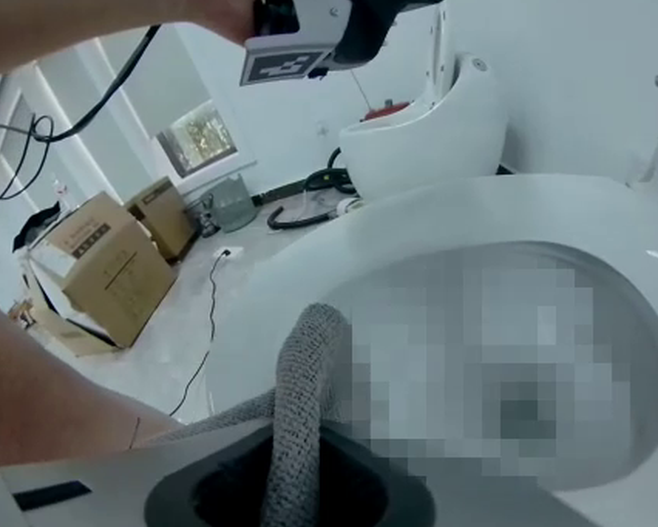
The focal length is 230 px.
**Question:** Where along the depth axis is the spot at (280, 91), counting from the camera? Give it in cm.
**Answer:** 144.1 centimeters

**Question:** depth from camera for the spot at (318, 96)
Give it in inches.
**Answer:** 57.0 inches

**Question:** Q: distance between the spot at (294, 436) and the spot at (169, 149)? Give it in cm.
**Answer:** 252.3 centimeters

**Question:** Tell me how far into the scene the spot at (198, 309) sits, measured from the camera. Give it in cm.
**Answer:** 98.3 centimeters

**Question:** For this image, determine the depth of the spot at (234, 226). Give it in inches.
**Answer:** 65.1 inches

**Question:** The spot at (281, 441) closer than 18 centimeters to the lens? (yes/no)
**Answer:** yes

